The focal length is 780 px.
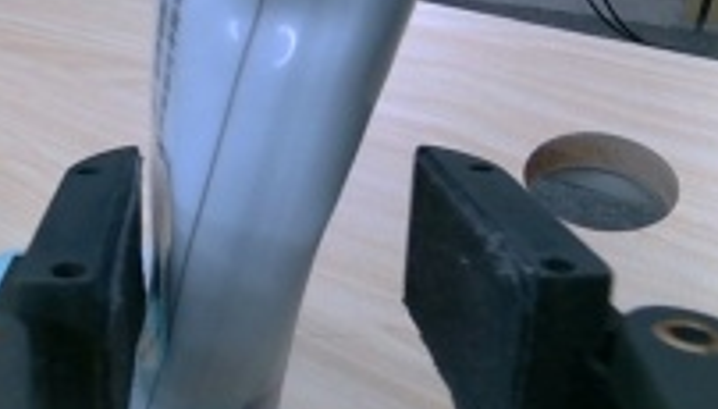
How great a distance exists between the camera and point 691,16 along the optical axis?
1.455 metres

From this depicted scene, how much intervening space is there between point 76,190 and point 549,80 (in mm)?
278

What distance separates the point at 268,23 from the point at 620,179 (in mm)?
273

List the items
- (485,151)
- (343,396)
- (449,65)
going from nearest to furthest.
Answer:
(343,396), (485,151), (449,65)

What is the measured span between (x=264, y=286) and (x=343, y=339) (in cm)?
17.6

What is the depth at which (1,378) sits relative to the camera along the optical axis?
0.060 m

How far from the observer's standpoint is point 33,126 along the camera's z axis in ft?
1.097

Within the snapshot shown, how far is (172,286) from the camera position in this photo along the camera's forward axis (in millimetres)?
79

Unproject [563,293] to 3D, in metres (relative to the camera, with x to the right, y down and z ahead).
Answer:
(0.018, 0.008, 0.076)

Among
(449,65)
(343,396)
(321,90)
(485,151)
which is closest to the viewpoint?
(321,90)

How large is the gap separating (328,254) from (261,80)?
20.8cm

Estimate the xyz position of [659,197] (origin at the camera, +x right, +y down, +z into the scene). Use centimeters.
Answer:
(10.6, -0.3, 30.4)

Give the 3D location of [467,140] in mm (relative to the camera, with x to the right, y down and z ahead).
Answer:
(40, -25, 315)

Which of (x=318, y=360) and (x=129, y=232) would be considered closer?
(x=129, y=232)

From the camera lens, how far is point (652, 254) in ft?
0.891

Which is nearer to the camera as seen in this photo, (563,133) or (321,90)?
(321,90)

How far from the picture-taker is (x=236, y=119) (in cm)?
7.1

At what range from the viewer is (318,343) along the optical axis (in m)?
0.250

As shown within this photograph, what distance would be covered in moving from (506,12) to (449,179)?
1.538m

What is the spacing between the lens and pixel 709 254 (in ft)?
0.890

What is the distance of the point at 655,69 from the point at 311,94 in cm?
30.0

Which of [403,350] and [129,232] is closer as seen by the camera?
[129,232]

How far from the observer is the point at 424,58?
35.3 cm
